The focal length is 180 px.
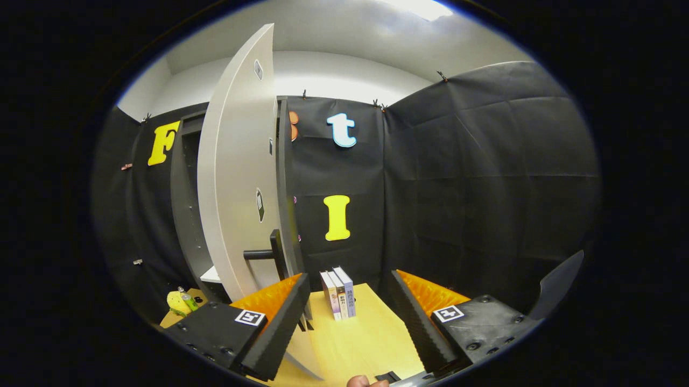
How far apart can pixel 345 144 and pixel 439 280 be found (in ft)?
3.491

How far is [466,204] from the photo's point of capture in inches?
26.93

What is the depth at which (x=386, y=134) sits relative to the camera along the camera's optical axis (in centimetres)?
111.9

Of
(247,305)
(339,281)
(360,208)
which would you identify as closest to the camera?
(247,305)

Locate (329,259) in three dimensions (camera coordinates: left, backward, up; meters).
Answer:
(0.125, -1.043, -0.427)

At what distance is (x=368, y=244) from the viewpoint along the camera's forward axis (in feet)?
3.747

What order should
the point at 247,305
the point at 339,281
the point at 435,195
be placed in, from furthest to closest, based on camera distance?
the point at 435,195, the point at 339,281, the point at 247,305

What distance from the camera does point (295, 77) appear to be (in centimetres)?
89.4

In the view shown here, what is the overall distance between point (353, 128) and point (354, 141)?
100 mm

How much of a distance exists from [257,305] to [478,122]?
0.932m

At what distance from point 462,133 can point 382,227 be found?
2.734ft

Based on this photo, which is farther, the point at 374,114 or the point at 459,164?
the point at 374,114

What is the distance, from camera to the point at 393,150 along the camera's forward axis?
1.081 m

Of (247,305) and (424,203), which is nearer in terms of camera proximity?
(247,305)

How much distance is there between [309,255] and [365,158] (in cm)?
76.9

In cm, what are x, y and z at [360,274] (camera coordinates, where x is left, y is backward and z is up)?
(-7.5, -113.8, -60.0)

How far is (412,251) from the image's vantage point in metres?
0.982

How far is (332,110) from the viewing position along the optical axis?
3.220 feet

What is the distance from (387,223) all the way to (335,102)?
3.260 feet

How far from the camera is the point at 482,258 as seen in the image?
59.1 centimetres

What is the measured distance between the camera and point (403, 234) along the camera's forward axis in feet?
3.427

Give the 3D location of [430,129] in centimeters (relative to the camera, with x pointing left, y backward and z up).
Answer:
(-43.9, -81.6, 44.5)

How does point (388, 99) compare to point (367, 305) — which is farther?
point (388, 99)
